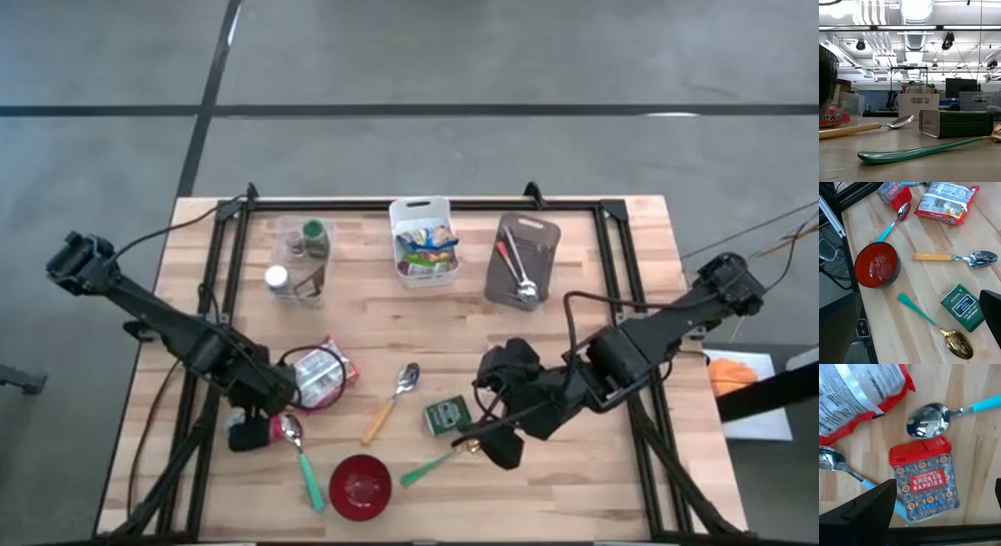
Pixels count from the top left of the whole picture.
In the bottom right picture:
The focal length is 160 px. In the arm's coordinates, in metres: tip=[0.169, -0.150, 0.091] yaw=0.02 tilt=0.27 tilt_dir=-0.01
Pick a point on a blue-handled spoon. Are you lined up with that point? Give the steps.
Blue-handled spoon: at (971, 407)
Spot straight below the gripper: (927, 456)
Offset right in the picture ≈ 0.065 m
Offset up in the picture ≈ 0.043 m
Picture right, in the arm's axes = (cos(yaw), sin(yaw)) = (cos(0.02), sin(0.02)) = (1.000, 0.020)
Picture up, in the arm's axes = (-sin(yaw), cos(yaw)) = (-0.020, 1.000)
Move = offset right * picture right + offset up * picture up = 0.065 * (1.000, 0.020) + 0.043 * (-0.020, 1.000) = (0.064, 0.044) m
New position = tip + move = (0.169, -0.150) + (0.064, 0.044) = (0.233, -0.106) m
Distance to move = sqrt(0.064^2 + 0.044^2) = 0.078 m
Lined up (within 0.02 m)? 0.078 >= 0.02, so no
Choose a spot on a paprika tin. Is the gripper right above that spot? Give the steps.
Paprika tin: at (925, 479)
Spot straight below the gripper: (927, 456)
Offset right in the picture ≈ -0.002 m
Offset up in the picture ≈ -0.024 m
Picture right, in the arm's axes = (cos(yaw), sin(yaw)) = (cos(0.02), sin(0.02)) = (1.000, 0.020)
Picture up, in the arm's axes = (-sin(yaw), cos(yaw)) = (-0.020, 1.000)
Move = offset right * picture right + offset up * picture up = -0.002 * (1.000, 0.020) + (-0.024) * (-0.020, 1.000) = (-0.002, -0.024) m
New position = tip + move = (0.169, -0.150) + (-0.002, -0.024) = (0.167, -0.174) m
Distance to move = sqrt((-0.002)^2 + (-0.024)^2) = 0.024 m
Lined up (within 0.02 m)? 0.024 >= 0.02, so no
